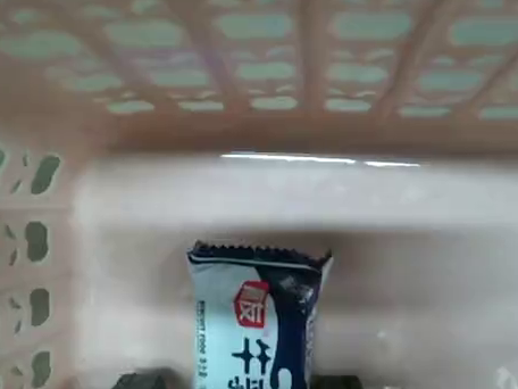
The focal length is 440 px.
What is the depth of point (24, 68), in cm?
9.6
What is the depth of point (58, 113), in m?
0.123
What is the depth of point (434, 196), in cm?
15.2
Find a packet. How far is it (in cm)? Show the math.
Position in the image: (257, 294)
Edge pixels: (195, 374), (309, 381)
Apparent size = √((309 - 195)² + (381 - 374)²) = 114 px
Real size ≈ 3.8 cm
Distance = focal length × real size / apparent size = 440 × 3.8 / 114 = 14.7 cm
